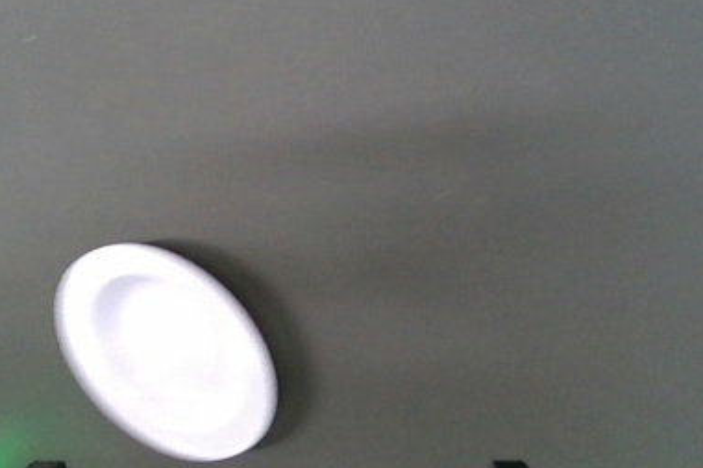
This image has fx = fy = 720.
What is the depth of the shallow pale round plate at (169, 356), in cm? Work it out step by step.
Real span ≈ 21.9 cm
Opposite edges: (76, 262), (256, 442)
Apparent span = √((256 - 76)² + (442 - 262)²) = 255 px
Distance = focal length · real span / apparent span = 720 · 21.9 / 255 = 61.8 cm
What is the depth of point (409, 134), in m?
0.47
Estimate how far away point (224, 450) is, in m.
0.64
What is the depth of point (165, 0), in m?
0.51
